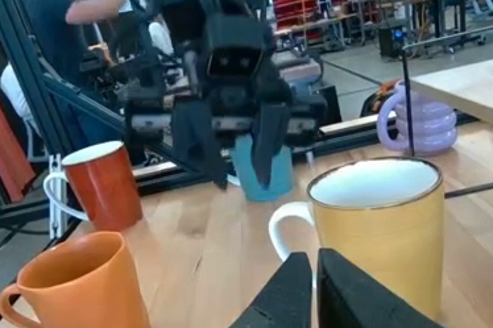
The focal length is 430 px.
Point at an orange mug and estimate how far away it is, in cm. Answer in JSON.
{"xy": [98, 174], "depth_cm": 61.1}
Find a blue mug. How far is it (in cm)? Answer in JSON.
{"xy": [285, 173], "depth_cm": 63.4}
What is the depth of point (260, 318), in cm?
7.2
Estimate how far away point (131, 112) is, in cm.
36.2
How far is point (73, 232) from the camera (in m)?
0.688
